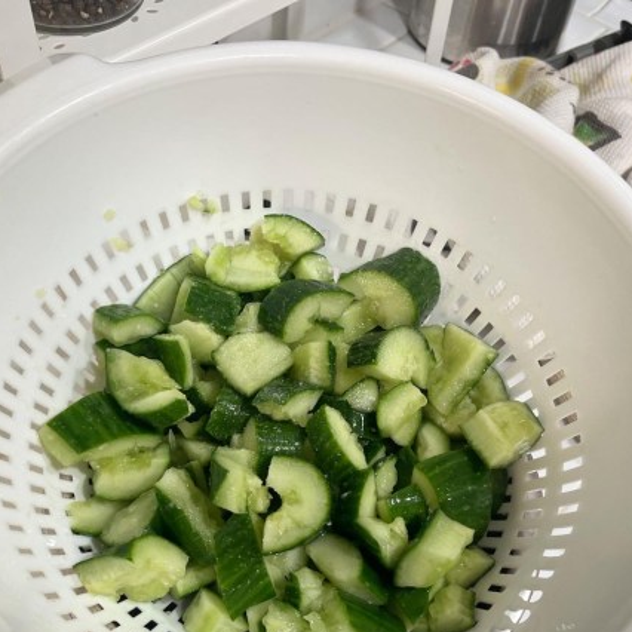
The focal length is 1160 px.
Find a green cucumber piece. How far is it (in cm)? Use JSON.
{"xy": [92, 430], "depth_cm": 43.5}
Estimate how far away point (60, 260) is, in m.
0.453
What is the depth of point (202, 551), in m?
0.433
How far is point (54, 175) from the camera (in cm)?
42.8
